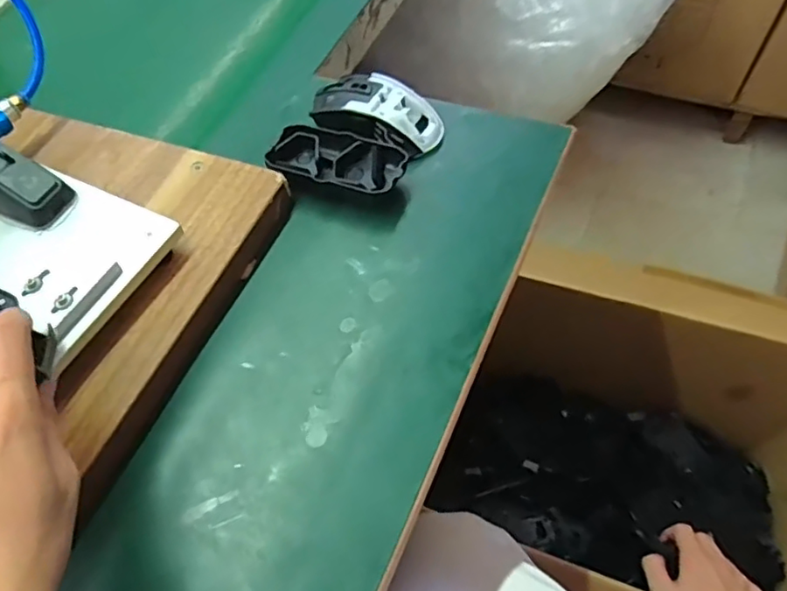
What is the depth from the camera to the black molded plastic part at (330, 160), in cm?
47.9
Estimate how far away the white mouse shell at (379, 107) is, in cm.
50.0
